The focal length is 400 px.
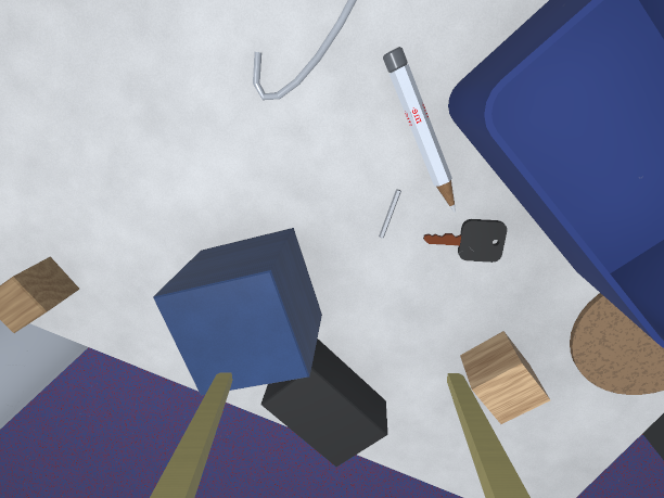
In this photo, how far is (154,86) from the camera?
221mm

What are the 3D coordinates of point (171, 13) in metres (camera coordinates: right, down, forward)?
(-0.083, -0.122, 0.206)

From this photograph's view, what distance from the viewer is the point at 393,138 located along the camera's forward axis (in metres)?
0.220

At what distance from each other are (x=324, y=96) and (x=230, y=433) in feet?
5.442

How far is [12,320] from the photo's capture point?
250 mm

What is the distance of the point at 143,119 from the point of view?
22.8 centimetres

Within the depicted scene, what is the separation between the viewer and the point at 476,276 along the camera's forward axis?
0.810 ft

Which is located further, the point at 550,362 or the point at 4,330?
the point at 4,330

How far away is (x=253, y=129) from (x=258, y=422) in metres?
1.554

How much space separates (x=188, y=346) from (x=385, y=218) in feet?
0.426

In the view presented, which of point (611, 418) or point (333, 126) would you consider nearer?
point (333, 126)

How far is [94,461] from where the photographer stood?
1.730m

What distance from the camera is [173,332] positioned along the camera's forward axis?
20.5cm

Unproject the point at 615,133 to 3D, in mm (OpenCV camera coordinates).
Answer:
(148, -60, 207)

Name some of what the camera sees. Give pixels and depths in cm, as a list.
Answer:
- box (330,408): 25.5 cm
- bin (592,138): 20.9 cm
- key (475,240): 23.5 cm
- pencil (420,123): 20.7 cm
- cube (244,311): 19.7 cm
- coaster (620,352): 25.4 cm

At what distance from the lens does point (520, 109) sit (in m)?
0.207

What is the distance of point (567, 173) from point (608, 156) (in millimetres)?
21

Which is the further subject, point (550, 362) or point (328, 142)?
point (550, 362)
